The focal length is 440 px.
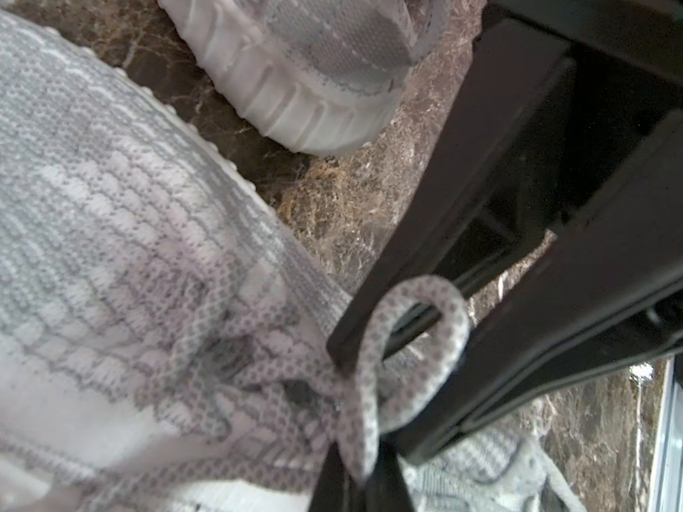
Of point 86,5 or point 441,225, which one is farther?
point 86,5

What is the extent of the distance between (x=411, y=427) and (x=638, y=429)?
30.4 cm

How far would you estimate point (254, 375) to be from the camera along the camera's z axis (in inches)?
4.18

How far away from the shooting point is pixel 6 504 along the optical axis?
0.096 m

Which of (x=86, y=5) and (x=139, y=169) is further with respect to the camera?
(x=86, y=5)

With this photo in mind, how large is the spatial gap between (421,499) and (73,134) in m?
0.118

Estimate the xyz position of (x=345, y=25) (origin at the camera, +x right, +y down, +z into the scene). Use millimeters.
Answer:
(1, -60, 116)

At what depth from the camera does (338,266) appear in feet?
0.593

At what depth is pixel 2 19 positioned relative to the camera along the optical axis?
0.350 ft

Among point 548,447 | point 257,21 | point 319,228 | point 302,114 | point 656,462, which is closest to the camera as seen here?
point 257,21

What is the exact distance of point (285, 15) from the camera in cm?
11.8

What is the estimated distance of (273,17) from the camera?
119mm

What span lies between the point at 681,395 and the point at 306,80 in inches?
15.61

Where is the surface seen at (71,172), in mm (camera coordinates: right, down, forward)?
(-62, -18, 103)

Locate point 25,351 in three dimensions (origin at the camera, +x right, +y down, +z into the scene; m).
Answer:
(-0.062, 0.017, 0.092)

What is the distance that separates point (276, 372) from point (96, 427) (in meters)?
0.037

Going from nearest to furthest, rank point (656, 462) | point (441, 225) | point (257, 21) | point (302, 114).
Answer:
point (441, 225)
point (257, 21)
point (302, 114)
point (656, 462)

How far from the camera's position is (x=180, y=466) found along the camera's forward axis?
9.6cm

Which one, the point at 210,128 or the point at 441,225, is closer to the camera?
the point at 441,225

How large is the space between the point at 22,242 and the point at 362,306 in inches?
2.85

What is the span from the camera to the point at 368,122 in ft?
0.510

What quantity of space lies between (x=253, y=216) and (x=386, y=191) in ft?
0.295

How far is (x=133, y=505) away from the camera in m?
0.095
